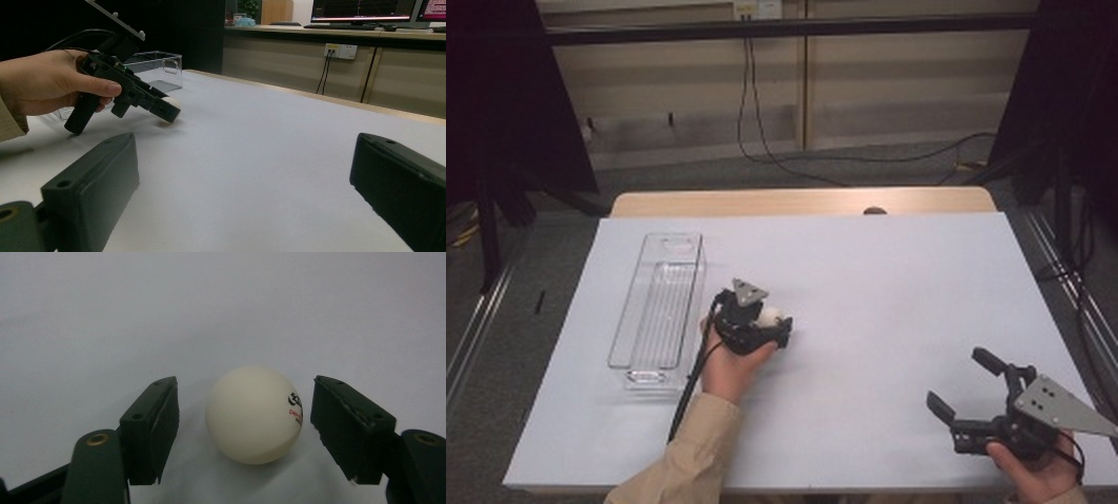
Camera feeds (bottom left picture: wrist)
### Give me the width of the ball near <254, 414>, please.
roughly 3.6 centimeters

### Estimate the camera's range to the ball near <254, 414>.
It's roughly 7.9 centimeters from the lens.

